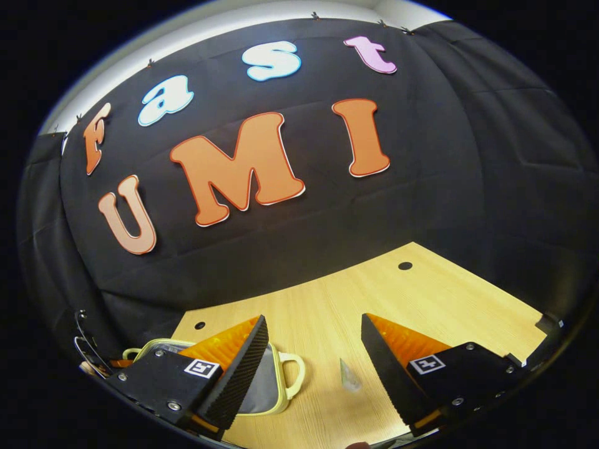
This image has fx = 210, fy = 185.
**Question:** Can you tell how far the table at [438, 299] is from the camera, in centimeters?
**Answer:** ~41.7 centimeters

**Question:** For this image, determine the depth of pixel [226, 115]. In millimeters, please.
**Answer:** ~484 millimeters

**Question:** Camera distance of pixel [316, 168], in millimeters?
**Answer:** ~582 millimeters

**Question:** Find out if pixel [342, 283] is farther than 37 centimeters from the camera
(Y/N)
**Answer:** Y

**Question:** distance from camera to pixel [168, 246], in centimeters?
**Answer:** ~59.6 centimeters

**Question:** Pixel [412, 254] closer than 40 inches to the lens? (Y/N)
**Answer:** Y

